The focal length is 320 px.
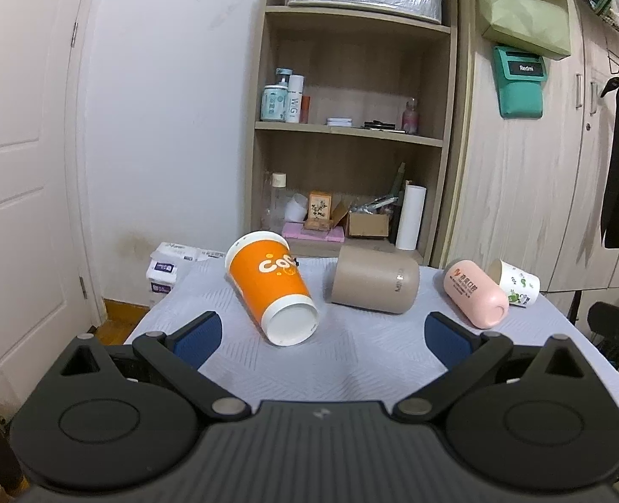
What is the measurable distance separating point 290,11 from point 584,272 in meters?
1.123

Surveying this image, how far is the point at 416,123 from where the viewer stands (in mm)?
878

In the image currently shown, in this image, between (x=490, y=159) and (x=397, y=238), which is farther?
(x=397, y=238)

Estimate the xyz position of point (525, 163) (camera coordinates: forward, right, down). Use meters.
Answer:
(0.620, 0.524, -0.212)

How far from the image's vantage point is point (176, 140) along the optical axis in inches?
41.25

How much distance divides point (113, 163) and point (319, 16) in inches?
37.97

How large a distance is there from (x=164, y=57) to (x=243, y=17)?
1.081 feet

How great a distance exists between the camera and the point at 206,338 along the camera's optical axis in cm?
12.4

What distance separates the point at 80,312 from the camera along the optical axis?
1.165 metres

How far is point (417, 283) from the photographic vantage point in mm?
365

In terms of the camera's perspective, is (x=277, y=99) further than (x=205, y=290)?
Yes

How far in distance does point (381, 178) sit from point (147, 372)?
3.243ft

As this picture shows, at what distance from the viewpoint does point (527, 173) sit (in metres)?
0.629

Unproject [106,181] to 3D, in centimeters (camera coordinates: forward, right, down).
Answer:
(110.4, -84.9, -28.1)

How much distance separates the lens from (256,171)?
78.1cm

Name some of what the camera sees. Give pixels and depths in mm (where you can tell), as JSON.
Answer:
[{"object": "cloth-covered table", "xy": [358, 368], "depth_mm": 293}, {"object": "tan cup", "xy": [372, 279], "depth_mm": 366}, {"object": "white door", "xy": [18, 169]}, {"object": "pink cup", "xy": [474, 293], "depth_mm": 363}, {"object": "orange paper cup", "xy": [269, 288], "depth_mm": 320}]

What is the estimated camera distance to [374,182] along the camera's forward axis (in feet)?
3.270

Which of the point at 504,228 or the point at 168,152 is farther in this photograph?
the point at 168,152
